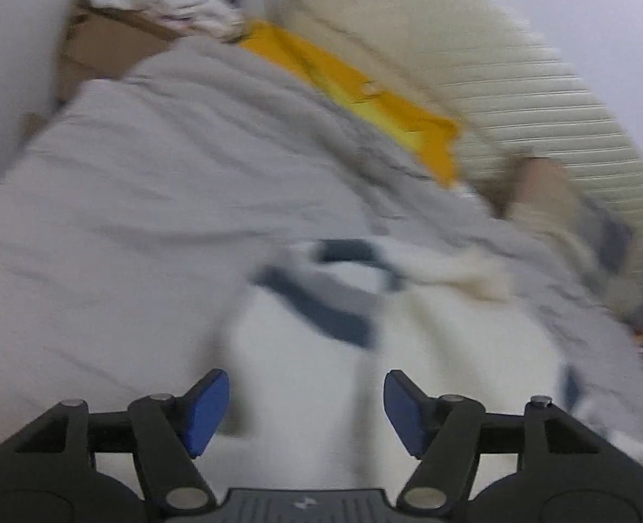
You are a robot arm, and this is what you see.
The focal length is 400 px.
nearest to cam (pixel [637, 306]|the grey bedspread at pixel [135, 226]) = The grey bedspread at pixel [135, 226]
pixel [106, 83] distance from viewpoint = 47 centimeters
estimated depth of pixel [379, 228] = 68 centimeters
